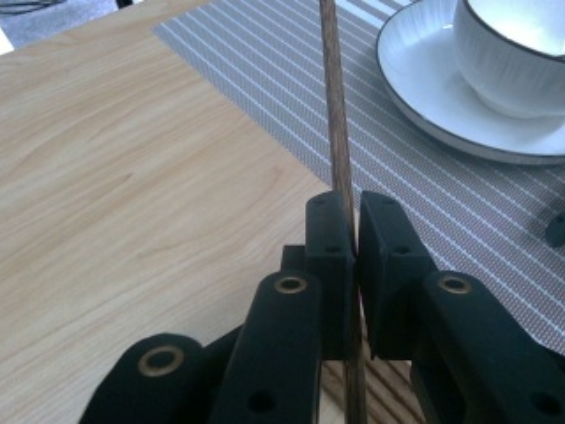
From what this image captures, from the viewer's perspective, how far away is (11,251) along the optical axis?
22.8cm

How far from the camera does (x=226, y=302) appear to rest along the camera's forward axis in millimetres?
201

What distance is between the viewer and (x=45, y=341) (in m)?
0.197

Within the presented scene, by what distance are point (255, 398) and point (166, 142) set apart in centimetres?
24.2

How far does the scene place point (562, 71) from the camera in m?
0.184

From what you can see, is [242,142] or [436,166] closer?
[436,166]

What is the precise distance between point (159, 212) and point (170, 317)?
0.218ft

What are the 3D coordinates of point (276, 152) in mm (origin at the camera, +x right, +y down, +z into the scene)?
(-3, -39, 256)

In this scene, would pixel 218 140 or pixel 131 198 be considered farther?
pixel 218 140

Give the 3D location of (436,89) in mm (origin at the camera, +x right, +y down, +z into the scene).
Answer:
(113, -90, 270)

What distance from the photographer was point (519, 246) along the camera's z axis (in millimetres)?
205

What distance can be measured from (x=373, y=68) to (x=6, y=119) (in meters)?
0.275

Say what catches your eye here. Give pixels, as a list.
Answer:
- chopstick [339,133]

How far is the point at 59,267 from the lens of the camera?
22.0 cm

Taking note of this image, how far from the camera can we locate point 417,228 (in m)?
0.216

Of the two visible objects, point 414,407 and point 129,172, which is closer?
point 414,407

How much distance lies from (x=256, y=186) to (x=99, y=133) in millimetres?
123

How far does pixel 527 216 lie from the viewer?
0.215m
